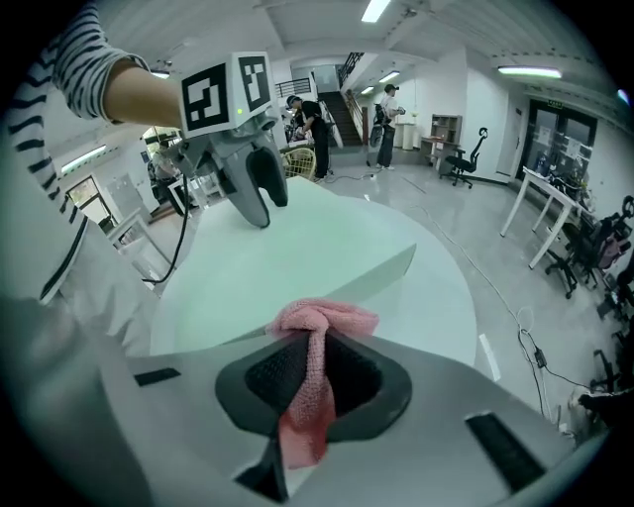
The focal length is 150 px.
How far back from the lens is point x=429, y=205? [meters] About 1.547 meters.
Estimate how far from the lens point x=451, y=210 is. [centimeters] Depth: 142.0 centimeters.
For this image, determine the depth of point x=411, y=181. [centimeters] 217.4 centimeters from the camera.
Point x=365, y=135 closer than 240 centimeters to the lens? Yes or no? no
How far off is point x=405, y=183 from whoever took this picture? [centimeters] About 212.2 centimeters from the camera.
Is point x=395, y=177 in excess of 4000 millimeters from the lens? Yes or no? no
